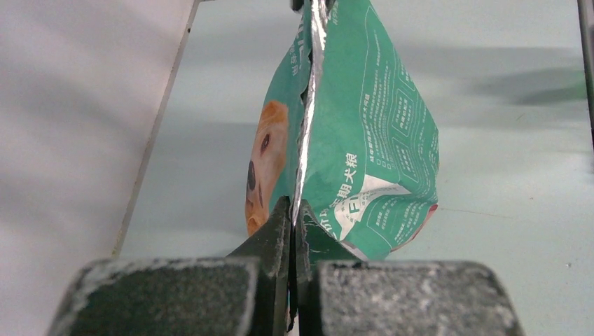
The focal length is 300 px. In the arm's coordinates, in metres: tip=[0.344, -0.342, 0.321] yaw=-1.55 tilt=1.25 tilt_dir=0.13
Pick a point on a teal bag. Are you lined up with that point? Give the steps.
Teal bag: pixel (345, 153)
Going straight down, the gripper lands at: (360, 253)
Error right in the picture ≈ 0.025 m (measured in the arm's xy plane; from this camera angle, the point appears left of the landing spot)
Error up in the picture ≈ 0.032 m
Picture right, in the arm's axes = (cos(yaw), sin(yaw)) = (cos(-1.55), sin(-1.55)) = (0.021, -1.000)
Picture up, in the arm's axes = (-sin(yaw), cos(yaw)) = (1.000, 0.021)
Move = error right × picture right + error up × picture up = 0.025 × (0.021, -1.000) + 0.032 × (1.000, 0.021) = (0.033, -0.024) m
Target = tip + move = (0.344, -0.342) + (0.033, -0.024) = (0.377, -0.366) m
Distance to move = √(0.033² + (-0.024)²) = 0.041 m
Lined up (within 0.02 m)? 0.041 ≥ 0.02, so no
